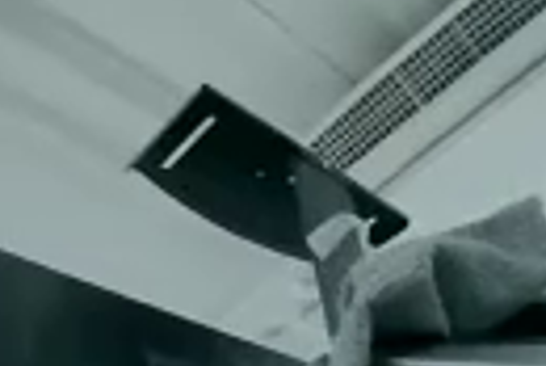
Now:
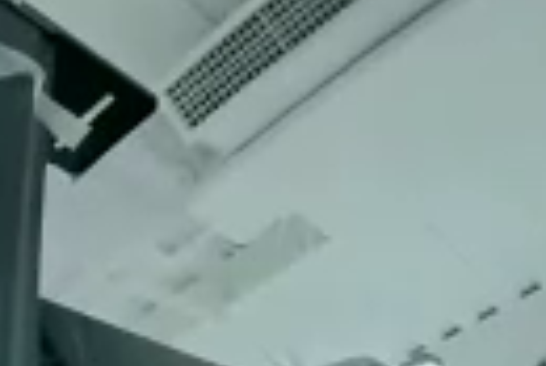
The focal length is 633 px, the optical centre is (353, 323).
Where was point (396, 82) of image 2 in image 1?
[519, 126]
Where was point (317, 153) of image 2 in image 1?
[447, 193]
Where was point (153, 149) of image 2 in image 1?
hidden
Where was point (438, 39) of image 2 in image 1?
out of view
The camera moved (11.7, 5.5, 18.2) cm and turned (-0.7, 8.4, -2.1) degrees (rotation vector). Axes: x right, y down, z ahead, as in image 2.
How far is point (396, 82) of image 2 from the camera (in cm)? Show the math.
Same point in image 1: (519, 126)
Lens distortion: too large to triangulate
Depth by eye ≈ 151.3 cm
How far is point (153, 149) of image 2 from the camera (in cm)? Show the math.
Same point in image 1: hidden, so can't triangulate
Depth by eye ≈ 187.2 cm
